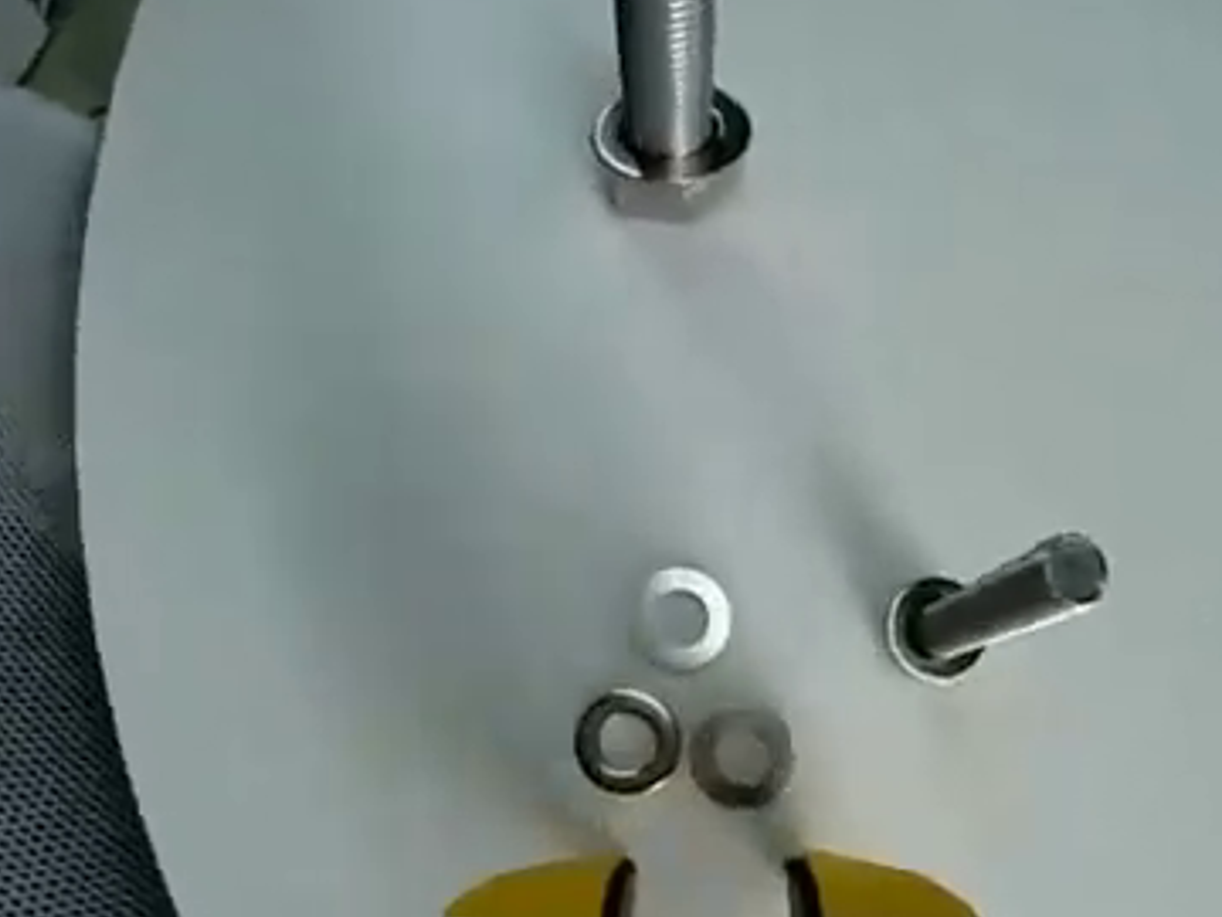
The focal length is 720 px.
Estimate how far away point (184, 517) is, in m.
0.142
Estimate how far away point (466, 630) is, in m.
0.134
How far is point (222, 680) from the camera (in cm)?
13.3
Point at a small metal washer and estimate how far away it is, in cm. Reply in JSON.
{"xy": [622, 704], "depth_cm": 13.0}
